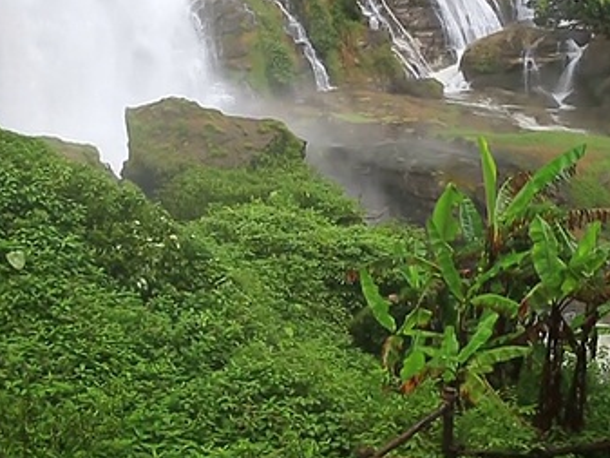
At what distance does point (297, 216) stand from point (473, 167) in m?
4.84

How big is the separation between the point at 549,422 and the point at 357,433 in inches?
47.6

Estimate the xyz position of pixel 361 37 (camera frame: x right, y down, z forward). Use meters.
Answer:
(1.24, -4.23, 20.50)

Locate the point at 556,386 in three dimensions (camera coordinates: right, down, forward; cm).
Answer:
(151, 94, 556)

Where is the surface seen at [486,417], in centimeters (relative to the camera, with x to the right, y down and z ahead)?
(105, 109, 538)

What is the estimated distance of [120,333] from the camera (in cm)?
577

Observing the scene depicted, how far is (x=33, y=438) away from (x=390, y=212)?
8992mm

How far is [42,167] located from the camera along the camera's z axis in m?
7.48

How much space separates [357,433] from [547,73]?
1527 cm

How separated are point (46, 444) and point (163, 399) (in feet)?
2.93

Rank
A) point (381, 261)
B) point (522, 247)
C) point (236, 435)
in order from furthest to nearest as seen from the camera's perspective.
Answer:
point (381, 261), point (522, 247), point (236, 435)

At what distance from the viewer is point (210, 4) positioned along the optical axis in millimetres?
19863

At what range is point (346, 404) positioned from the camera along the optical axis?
562 cm

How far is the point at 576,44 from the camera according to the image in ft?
63.8

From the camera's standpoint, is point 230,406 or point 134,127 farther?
point 134,127

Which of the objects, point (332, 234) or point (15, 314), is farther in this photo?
point (332, 234)

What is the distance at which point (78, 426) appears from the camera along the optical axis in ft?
15.4

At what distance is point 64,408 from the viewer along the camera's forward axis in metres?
4.89

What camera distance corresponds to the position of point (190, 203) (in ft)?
34.3

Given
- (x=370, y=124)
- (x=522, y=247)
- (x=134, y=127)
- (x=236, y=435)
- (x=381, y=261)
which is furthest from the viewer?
(x=370, y=124)

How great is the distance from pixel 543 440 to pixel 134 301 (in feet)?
9.12

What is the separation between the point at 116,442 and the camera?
4.72 metres

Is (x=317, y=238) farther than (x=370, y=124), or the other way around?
(x=370, y=124)
